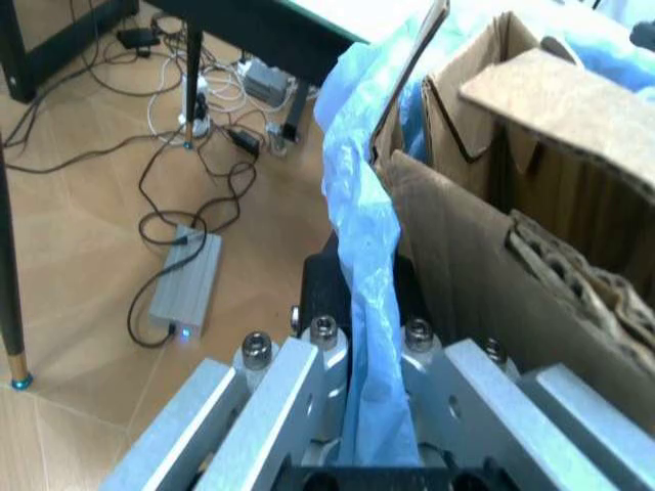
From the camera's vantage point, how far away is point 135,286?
2.923 feet

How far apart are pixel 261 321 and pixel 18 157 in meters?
0.818

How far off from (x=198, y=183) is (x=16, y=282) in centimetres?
63.5

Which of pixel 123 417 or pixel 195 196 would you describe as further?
pixel 195 196

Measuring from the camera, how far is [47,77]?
1.185 meters

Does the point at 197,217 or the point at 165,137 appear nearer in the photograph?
the point at 197,217

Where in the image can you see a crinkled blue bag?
[361,306]

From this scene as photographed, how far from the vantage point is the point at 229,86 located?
1511mm

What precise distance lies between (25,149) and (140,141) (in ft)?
1.033

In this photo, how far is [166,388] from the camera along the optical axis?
31.00 inches

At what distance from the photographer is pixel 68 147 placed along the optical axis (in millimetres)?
1054

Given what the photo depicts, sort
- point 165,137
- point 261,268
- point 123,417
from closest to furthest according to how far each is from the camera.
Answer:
point 123,417
point 261,268
point 165,137

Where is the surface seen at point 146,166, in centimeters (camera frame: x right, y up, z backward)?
(-60.5, 21.2, -111.8)

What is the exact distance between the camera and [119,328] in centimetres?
82.1

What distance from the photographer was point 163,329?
85.2 cm

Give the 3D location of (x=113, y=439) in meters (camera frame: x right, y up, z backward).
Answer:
(-0.453, -0.304, -0.702)

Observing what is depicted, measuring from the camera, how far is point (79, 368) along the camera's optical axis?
0.748m

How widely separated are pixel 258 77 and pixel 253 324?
94.5cm
